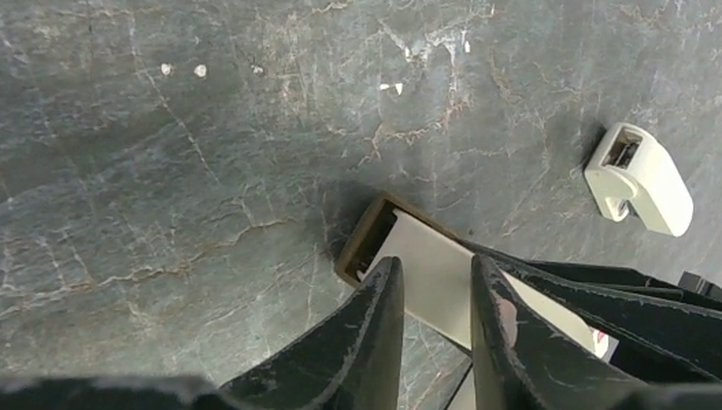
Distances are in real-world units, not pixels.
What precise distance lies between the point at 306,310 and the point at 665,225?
7.51 inches

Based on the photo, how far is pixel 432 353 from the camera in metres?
0.231

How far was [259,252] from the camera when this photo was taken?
15.8 cm

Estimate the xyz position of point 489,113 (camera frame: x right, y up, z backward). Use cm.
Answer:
(4.6, 3.2, -20.5)

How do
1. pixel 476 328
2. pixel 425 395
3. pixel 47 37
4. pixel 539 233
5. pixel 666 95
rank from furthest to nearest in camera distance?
pixel 666 95 > pixel 539 233 > pixel 425 395 > pixel 476 328 > pixel 47 37

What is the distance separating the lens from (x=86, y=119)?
11.9cm

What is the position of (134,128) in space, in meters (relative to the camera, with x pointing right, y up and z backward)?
(-0.045, 0.015, -0.125)

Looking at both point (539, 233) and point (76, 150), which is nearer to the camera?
point (76, 150)

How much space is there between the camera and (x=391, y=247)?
0.534 feet

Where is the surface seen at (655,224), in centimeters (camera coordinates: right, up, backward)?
(14.5, -1.0, -27.6)

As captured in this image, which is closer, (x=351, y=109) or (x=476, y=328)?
(x=476, y=328)

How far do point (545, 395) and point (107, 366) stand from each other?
107mm

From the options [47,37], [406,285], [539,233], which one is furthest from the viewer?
[539,233]

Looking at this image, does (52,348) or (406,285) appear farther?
(406,285)

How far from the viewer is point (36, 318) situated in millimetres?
126

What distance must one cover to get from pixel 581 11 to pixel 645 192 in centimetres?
8.9

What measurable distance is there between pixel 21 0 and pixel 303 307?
10.2 cm

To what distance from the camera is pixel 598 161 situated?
26.0 cm

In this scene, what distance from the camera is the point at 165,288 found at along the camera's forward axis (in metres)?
0.143

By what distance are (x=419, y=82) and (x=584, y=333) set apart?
3.40 inches

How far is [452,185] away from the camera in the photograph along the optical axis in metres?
0.204

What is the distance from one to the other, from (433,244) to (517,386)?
9.0cm

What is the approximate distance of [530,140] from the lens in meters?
0.229
